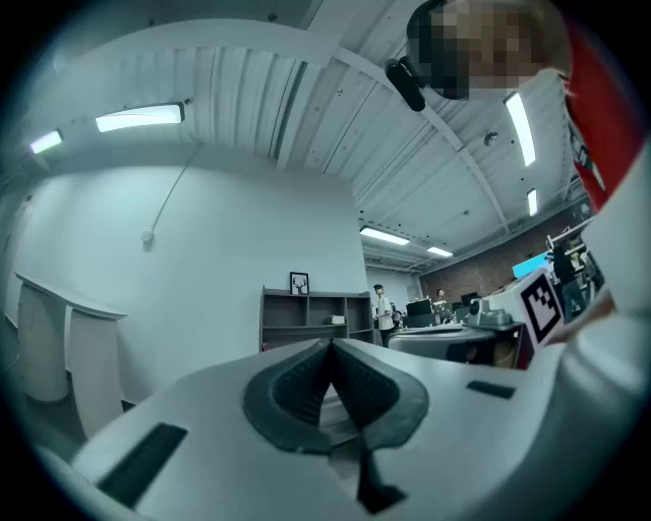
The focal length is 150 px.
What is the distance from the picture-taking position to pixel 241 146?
4.780ft

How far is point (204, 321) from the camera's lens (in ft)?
2.706

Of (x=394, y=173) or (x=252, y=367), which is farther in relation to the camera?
(x=394, y=173)

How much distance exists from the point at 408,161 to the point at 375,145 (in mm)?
529

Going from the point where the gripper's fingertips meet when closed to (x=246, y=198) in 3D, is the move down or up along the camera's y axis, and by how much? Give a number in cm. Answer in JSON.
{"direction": "up", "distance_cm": 63.2}

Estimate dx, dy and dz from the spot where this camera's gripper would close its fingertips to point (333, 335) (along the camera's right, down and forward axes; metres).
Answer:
(0.042, 0.549, 1.040)

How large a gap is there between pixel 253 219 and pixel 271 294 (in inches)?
28.05

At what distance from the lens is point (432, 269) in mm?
4856

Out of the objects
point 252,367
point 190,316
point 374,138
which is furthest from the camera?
point 374,138

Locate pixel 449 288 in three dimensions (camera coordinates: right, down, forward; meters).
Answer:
(4.175, 0.971, 4.379)

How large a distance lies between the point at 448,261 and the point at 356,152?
4.975 m

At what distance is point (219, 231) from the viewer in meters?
1.082

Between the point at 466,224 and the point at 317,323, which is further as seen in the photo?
the point at 466,224

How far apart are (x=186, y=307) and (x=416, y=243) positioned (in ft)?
14.348

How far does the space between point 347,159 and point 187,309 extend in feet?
7.389

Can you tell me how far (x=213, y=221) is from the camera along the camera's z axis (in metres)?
1.087

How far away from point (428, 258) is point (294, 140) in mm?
4938

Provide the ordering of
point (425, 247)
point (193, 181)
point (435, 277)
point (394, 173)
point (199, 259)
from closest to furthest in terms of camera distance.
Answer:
point (199, 259)
point (193, 181)
point (394, 173)
point (425, 247)
point (435, 277)

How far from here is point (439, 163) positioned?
65.43 inches

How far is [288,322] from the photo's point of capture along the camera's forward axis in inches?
41.74

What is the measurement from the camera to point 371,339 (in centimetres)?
116.2

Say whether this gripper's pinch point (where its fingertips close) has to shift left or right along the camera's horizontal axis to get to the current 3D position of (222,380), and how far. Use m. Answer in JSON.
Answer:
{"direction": "left", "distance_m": 0.054}

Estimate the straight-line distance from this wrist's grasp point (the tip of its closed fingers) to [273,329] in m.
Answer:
1.041

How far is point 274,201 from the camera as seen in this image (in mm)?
1407

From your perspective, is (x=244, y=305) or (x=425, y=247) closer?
(x=244, y=305)

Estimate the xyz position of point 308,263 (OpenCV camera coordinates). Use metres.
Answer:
(-0.158, 0.026, 1.323)

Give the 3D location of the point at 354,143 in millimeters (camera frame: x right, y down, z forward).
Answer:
(331, -1392, 1561)
